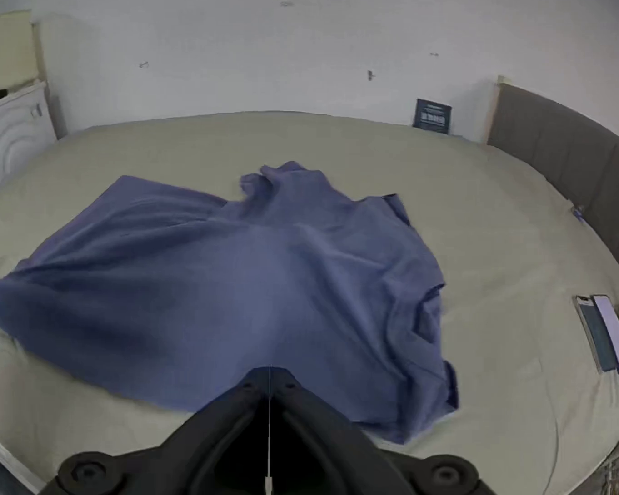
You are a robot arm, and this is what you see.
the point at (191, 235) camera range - 26.5 cm.
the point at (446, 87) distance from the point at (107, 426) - 135.8 cm.
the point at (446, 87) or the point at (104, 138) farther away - The point at (446, 87).
